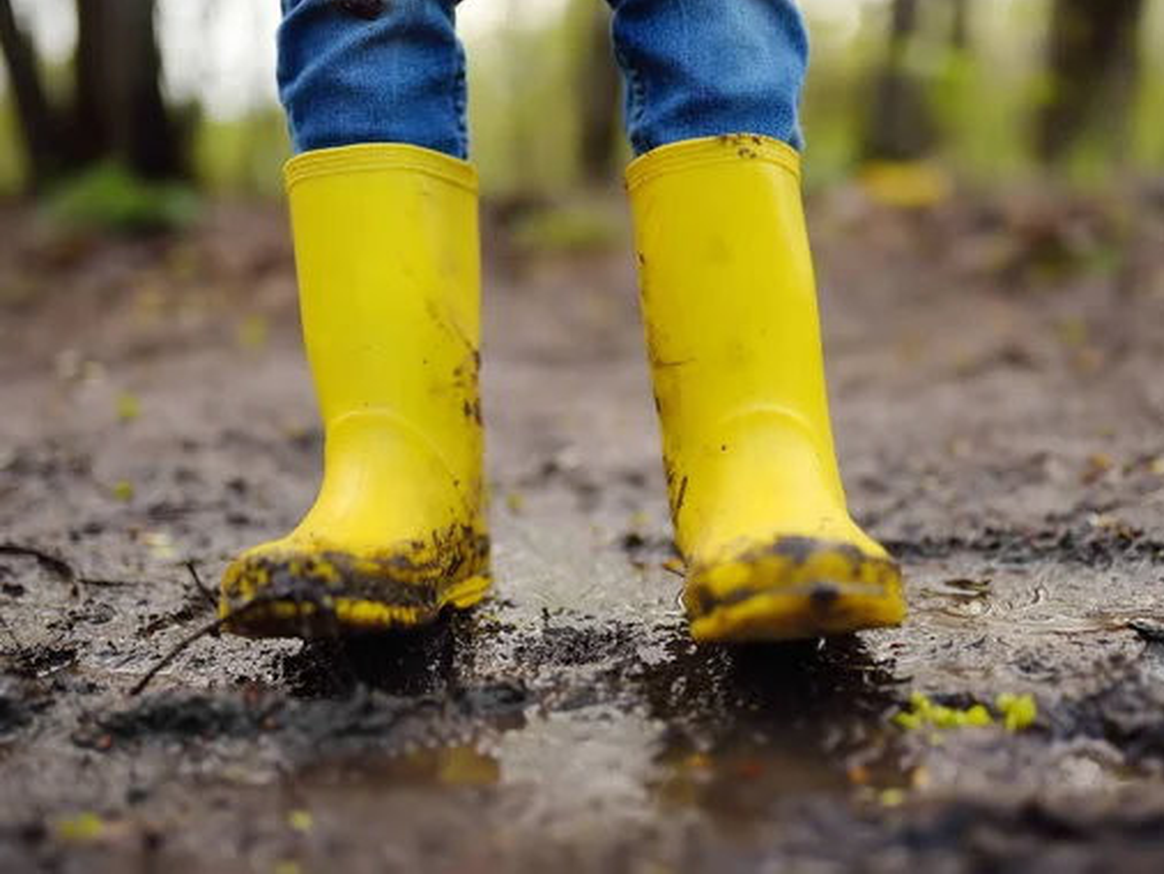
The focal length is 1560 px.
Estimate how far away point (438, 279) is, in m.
0.751
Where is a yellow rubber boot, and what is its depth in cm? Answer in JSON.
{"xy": [748, 399], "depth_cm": 70.4}
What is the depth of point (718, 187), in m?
0.707
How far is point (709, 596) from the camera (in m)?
0.629
